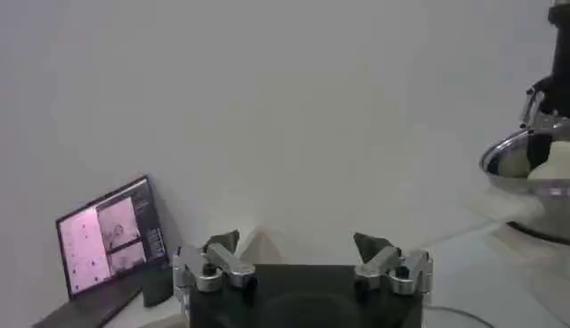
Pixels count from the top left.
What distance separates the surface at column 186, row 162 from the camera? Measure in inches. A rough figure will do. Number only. 31
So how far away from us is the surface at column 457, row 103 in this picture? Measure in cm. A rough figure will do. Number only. 63
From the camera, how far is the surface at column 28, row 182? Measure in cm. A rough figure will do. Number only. 93
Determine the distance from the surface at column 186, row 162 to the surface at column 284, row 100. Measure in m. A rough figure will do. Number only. 0.32
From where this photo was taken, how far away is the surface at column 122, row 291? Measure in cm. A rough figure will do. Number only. 67
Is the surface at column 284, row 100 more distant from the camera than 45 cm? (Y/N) Y.
